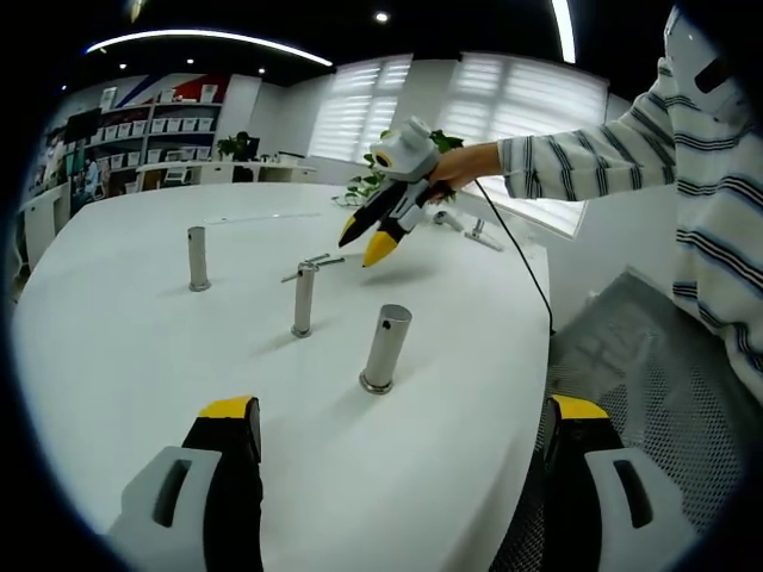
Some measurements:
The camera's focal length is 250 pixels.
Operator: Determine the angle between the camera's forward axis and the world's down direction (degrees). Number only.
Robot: 65
